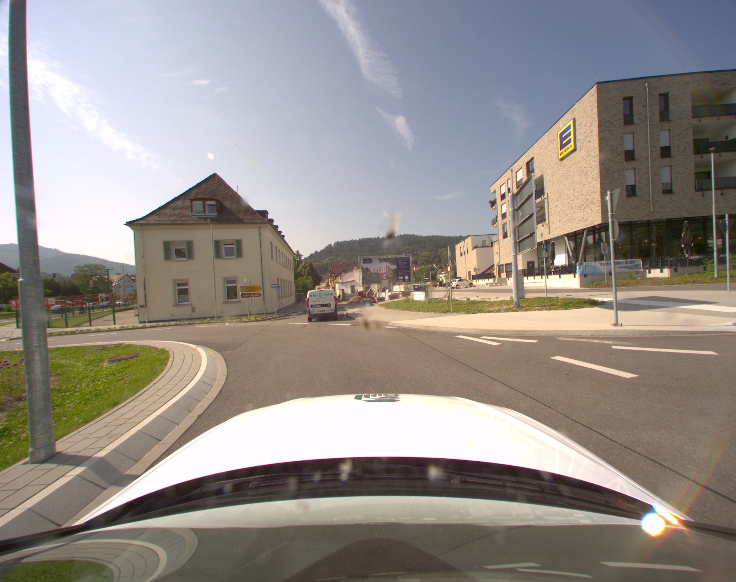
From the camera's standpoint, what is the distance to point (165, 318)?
24.8m

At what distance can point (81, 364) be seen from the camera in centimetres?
707

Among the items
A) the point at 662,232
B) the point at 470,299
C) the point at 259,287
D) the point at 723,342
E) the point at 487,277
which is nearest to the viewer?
the point at 723,342

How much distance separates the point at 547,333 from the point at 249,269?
24.7 meters

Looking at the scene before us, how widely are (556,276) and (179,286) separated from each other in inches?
1376

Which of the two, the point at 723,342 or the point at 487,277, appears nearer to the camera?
the point at 723,342

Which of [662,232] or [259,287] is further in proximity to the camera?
[662,232]

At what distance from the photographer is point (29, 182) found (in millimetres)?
2384

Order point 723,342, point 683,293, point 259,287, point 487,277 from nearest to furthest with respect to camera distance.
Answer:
point 723,342
point 683,293
point 259,287
point 487,277

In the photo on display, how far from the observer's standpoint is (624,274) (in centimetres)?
2239

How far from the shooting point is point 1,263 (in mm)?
73614

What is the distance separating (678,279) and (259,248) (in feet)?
106

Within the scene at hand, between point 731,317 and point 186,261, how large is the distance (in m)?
32.3

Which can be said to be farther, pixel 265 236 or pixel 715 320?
pixel 265 236

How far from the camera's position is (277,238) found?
3193cm

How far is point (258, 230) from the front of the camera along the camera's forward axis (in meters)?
26.1

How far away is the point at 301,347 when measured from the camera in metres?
7.59

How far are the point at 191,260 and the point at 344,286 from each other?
47.5 m

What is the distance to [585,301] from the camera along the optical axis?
42.6 feet

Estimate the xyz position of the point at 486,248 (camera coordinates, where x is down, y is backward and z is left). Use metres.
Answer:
(-8.63, -59.10, -24.31)

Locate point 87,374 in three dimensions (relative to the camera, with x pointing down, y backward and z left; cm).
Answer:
(182, -595, 616)

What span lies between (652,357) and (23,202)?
8945 millimetres

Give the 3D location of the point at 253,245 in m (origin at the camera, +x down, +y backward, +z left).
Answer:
(-4.07, -26.04, 11.30)
